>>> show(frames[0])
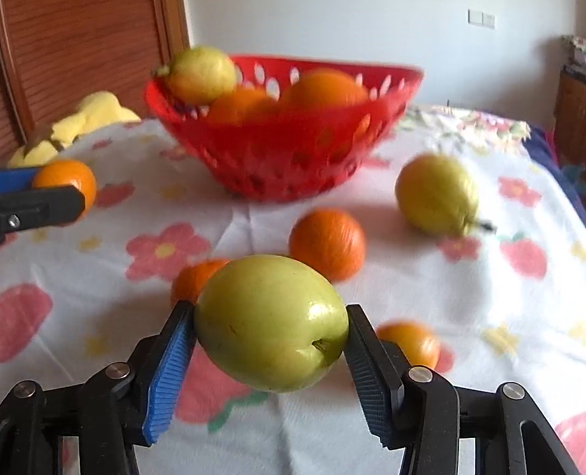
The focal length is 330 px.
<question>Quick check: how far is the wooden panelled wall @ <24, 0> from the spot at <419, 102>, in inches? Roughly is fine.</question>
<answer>~81 inches</answer>
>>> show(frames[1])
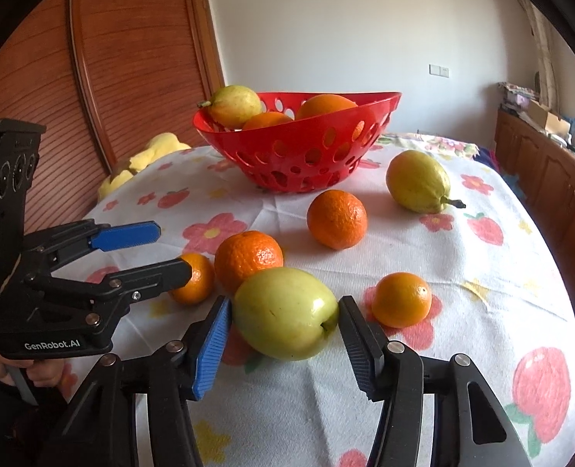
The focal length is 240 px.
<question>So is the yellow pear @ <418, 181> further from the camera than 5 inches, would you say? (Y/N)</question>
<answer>Y</answer>
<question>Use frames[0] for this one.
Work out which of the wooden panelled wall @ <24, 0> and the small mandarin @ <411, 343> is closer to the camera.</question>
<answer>The small mandarin</answer>
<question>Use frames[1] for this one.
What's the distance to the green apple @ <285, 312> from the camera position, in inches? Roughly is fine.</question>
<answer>~4 inches</answer>
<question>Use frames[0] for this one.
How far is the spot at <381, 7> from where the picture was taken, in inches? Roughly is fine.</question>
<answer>~61 inches</answer>
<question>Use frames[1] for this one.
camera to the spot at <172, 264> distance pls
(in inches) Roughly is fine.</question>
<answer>~5 inches</answer>
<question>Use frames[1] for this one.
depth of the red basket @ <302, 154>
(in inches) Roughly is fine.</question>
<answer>~7 inches</answer>
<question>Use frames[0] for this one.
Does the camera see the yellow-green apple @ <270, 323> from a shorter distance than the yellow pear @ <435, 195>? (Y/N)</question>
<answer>Y</answer>
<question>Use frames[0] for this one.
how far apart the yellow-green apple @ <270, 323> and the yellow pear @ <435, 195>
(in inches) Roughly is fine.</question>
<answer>~6 inches</answer>
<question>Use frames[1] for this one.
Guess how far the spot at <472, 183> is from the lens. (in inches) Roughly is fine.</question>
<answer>~10 inches</answer>
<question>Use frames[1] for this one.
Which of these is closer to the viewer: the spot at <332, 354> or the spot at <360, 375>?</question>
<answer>The spot at <360, 375></answer>
